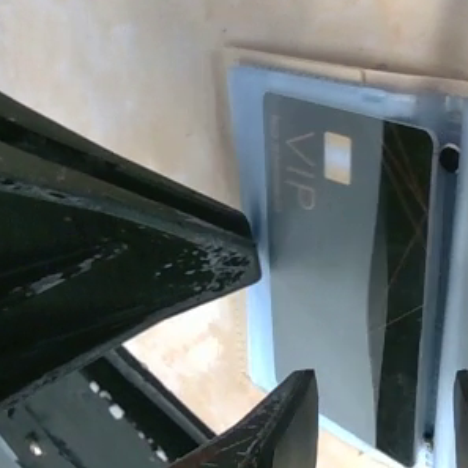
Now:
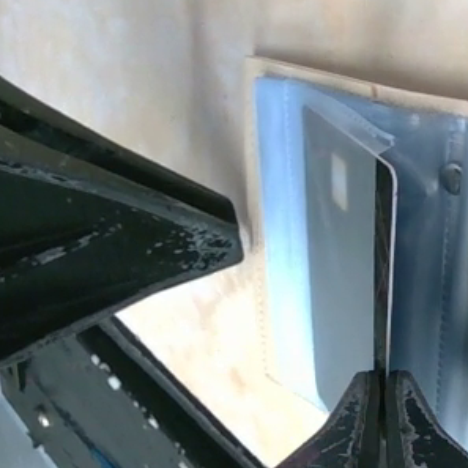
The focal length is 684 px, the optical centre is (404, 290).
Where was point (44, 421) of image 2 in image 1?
[36, 450]
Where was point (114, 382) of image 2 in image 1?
[116, 411]
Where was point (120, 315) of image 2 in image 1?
[125, 344]
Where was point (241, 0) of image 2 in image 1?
[275, 6]
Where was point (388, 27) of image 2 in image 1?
[456, 38]
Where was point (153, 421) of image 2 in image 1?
[161, 453]
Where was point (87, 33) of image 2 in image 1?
[87, 40]
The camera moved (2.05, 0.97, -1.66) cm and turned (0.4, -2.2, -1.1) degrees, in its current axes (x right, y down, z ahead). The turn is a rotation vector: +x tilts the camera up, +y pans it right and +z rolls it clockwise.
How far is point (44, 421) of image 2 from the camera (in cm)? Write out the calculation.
Same point in image 1: (36, 450)
Lens distortion: small
Corrected for the turn = (36, 450) rotated by (-0.4, 2.2, 1.1) degrees = (66, 445)
Parallax in y = 445 - 421 = 24 px
Pixels from centre = 445 - 290 = 155 px
Depth = (focal length * move down - pixels from centre * move ahead) / parallax = (684 * 0.97 - 155 * (-1.66)) / 24 = (663.48 - (-257.3)) / 24 = 920.78 / 24 = 38.4 cm
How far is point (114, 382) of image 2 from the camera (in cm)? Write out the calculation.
Same point in image 1: (116, 411)
Lens distortion: small
Corrected for the turn = (116, 411) rotated by (-0.4, 2.2, 1.1) degrees = (144, 409)
Parallax in x = 144 - 114 = 30 px
Pixels from centre = 144 - 404 = -260 px
Depth = (focal length * move right - pixels from centre * move ahead) / parallax = (684 * 2.05 - (-260) * (-1.66)) / 30 = (1402.2 - 431.6) / 30 = 970.6 / 30 = 32.4 cm
